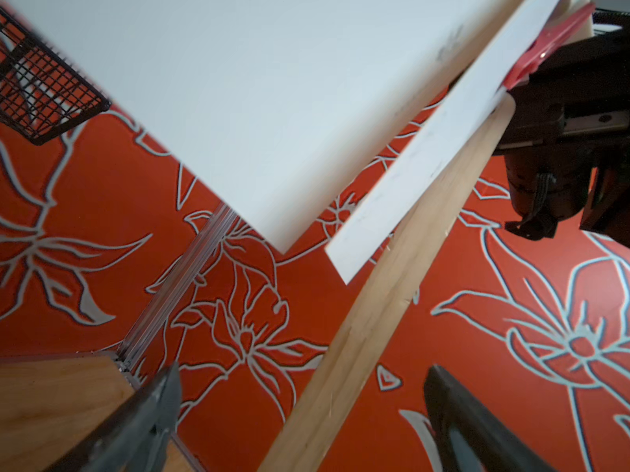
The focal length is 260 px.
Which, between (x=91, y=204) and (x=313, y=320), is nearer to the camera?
(x=91, y=204)

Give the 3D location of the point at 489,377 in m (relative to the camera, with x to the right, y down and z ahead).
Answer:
(0.264, 0.201, 0.421)

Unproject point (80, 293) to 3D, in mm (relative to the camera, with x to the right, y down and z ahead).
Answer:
(-377, 86, 410)

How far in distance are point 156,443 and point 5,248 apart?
1.331ft

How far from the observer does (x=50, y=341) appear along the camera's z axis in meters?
0.401

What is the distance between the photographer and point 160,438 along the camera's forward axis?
0.270 ft

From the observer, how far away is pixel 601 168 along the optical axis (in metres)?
0.204

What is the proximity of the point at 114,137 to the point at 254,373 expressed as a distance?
0.426 m

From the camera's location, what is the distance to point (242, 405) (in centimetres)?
47.9

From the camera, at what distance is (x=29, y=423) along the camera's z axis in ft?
0.958

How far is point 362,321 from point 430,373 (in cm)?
5.8

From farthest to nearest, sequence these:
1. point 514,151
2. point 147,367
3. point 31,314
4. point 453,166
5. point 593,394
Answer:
point 147,367, point 593,394, point 31,314, point 514,151, point 453,166

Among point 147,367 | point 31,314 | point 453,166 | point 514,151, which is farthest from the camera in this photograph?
point 147,367

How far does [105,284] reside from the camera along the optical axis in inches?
17.44

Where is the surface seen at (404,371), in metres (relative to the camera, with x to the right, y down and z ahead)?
(0.146, 0.207, 0.447)

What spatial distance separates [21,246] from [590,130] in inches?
22.63

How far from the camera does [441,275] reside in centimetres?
47.7

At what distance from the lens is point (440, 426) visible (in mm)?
87

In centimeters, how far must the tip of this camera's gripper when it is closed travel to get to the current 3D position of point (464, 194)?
13.6

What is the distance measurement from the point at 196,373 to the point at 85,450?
1.734 ft

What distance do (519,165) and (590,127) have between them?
0.157 feet

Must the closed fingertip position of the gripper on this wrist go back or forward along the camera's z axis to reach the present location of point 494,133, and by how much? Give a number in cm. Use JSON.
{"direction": "forward", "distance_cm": 7.2}

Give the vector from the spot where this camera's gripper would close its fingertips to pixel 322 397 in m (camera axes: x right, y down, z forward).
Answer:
(0.008, 0.035, 0.051)

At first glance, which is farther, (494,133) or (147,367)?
(147,367)

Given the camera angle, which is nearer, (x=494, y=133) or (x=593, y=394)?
(x=494, y=133)

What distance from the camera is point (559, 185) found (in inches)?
8.54

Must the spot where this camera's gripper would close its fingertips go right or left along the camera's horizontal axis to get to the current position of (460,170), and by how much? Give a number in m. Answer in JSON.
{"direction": "right", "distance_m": 0.093}
